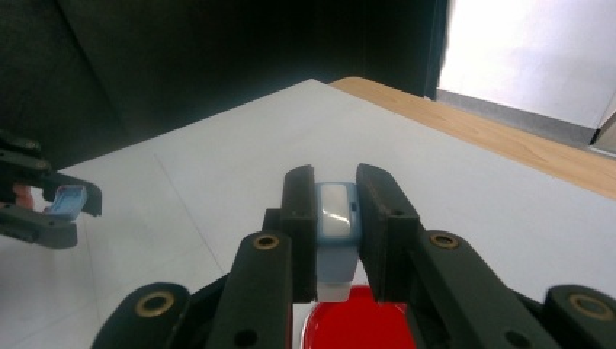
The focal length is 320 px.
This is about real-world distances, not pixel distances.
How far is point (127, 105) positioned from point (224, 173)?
0.904m

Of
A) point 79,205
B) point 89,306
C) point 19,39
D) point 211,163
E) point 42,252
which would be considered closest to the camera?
point 79,205

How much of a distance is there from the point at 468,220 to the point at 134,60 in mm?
1110

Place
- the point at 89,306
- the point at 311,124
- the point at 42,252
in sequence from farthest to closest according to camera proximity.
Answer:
the point at 311,124 → the point at 42,252 → the point at 89,306

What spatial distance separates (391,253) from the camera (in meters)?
0.070

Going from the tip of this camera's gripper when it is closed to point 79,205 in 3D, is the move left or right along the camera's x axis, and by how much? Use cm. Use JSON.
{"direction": "left", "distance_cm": 15.7}

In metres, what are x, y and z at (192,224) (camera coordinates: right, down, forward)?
(-0.112, 0.049, 0.308)

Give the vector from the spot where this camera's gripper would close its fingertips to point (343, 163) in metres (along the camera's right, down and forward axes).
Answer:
(0.032, -0.018, 0.246)

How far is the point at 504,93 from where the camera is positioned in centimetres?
145.5

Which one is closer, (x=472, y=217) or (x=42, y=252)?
(x=472, y=217)

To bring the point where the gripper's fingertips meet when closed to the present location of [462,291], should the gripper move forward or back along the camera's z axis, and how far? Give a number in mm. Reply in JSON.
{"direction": "back", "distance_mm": 60}

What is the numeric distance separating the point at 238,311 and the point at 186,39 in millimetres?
1214

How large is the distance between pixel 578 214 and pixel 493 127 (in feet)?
0.617

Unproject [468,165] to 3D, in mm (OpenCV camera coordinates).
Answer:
(169, -9, 331)

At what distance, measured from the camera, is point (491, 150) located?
1.235 ft

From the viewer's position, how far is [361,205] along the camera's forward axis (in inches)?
3.28

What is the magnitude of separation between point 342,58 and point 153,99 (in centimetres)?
83.2

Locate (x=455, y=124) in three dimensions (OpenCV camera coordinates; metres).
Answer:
(0.205, -0.069, 0.436)

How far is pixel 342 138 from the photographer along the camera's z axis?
400 millimetres

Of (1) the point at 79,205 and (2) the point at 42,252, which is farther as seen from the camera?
(2) the point at 42,252

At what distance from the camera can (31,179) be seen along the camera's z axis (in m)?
0.221

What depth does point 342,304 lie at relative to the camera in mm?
210

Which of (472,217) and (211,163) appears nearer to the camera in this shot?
(472,217)

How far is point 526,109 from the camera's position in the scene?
1431 millimetres

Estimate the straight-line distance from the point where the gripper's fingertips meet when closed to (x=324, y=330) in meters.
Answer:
0.125

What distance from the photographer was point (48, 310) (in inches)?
9.73

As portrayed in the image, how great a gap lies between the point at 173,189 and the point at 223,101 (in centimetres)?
96.5
